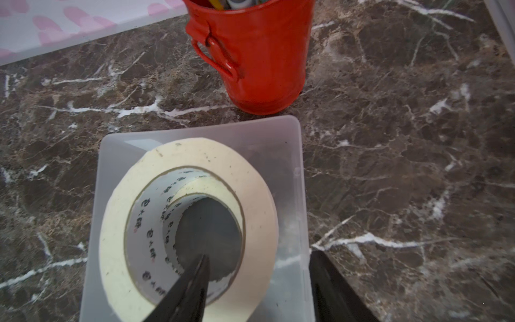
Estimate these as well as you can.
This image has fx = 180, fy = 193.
1. After a vertical cut through the gripper's center, which piece, left or right, should I keep to hold on to the roll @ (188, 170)?
left
2. In OpenGL-style texture coordinates with v = 0 at the bottom of the image, which has the smaller v, the roll or the red cup?
the roll
